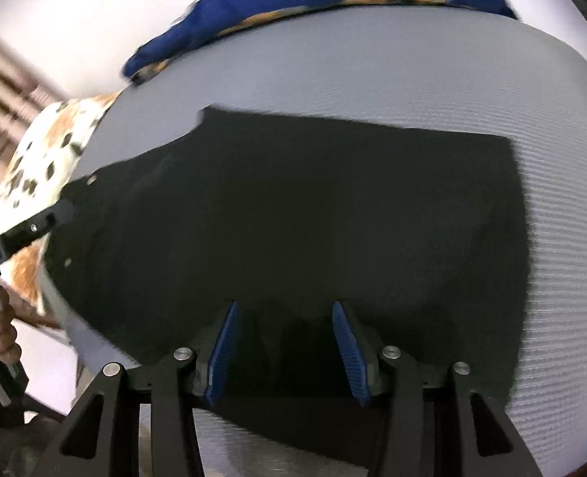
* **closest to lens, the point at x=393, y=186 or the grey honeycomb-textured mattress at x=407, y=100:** point at x=393, y=186
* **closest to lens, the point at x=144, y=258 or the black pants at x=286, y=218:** black pants at x=286, y=218
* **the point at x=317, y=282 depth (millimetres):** 127
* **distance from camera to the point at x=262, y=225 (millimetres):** 152
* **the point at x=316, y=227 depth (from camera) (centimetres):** 14.1
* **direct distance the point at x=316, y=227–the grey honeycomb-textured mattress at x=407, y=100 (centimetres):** 12.8
